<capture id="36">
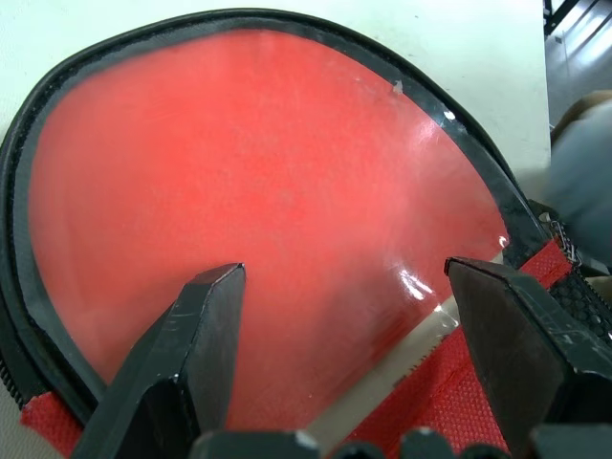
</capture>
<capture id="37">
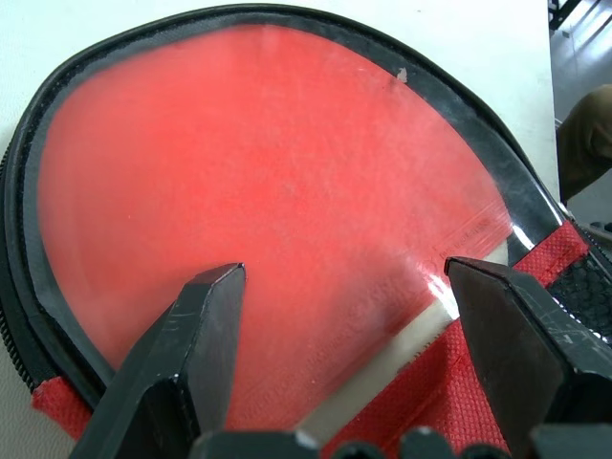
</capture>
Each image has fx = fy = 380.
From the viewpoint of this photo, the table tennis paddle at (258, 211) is 4.8 inches away.
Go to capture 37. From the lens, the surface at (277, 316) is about 4.2 inches away.
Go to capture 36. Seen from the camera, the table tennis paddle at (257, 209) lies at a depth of 4.8 inches.
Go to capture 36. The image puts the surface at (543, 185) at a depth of 7.6 inches.
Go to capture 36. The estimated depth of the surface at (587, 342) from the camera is 2.5 inches.
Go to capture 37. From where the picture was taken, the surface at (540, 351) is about 2.5 inches away.
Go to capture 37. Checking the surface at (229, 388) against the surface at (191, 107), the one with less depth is the surface at (229, 388).
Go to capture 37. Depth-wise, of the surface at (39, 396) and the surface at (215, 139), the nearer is the surface at (39, 396).
